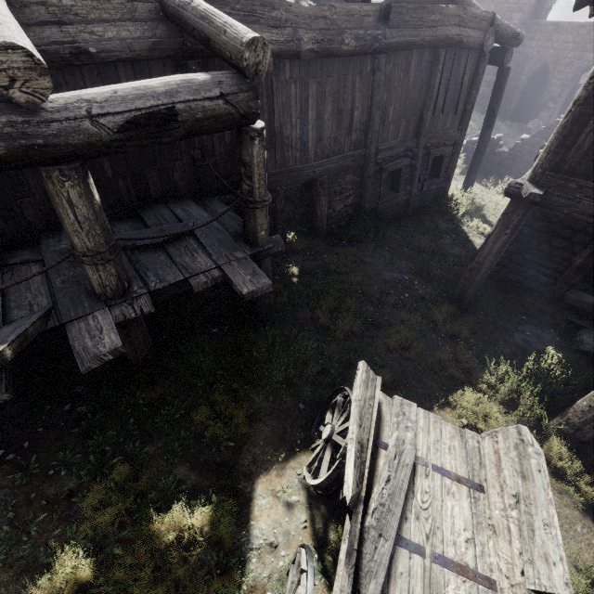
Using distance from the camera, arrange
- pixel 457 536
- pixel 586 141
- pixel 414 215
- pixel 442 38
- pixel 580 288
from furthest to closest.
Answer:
pixel 414 215 > pixel 580 288 > pixel 442 38 > pixel 586 141 > pixel 457 536

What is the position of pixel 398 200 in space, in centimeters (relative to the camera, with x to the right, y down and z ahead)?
(355, -339, 1038)

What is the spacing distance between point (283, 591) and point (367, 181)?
8951 mm

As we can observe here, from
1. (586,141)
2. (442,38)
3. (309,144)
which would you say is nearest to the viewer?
(586,141)

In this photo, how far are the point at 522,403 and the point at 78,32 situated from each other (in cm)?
879

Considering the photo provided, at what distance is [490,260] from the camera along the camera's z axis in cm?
651

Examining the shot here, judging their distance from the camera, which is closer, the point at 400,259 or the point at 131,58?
the point at 131,58

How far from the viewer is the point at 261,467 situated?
376 centimetres

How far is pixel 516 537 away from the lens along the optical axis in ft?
9.19

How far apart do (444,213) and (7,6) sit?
38.0ft

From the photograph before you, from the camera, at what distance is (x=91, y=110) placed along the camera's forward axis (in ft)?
9.46

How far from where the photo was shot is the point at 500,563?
2.80m

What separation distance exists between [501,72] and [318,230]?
897cm

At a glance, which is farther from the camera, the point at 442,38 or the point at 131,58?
the point at 442,38

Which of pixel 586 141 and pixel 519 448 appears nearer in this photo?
pixel 519 448

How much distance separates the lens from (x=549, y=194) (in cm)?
537

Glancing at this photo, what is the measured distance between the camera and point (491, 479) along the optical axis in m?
3.32

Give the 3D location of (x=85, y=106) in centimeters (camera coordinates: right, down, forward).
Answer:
(-204, -184, 287)

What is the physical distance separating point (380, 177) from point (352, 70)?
3.16 metres

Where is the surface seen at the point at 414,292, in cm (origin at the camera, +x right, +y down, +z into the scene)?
(305, -11, 771)

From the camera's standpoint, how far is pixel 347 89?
705 cm

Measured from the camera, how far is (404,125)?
8.82 m

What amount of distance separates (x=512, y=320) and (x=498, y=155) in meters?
13.3
